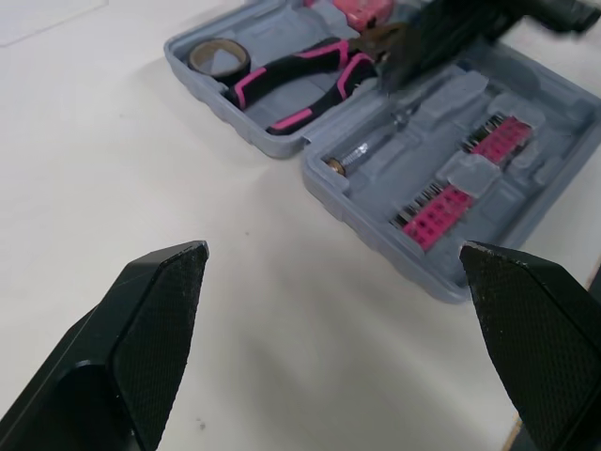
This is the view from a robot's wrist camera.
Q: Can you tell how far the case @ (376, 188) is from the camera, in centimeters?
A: 21.6
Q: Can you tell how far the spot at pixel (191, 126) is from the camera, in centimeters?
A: 23.4
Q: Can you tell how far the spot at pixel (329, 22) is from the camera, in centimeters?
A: 28.3
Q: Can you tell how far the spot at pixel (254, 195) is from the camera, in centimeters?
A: 21.2
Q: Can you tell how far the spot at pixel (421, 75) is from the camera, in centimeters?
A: 22.7
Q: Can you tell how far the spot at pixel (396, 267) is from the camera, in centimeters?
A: 19.5
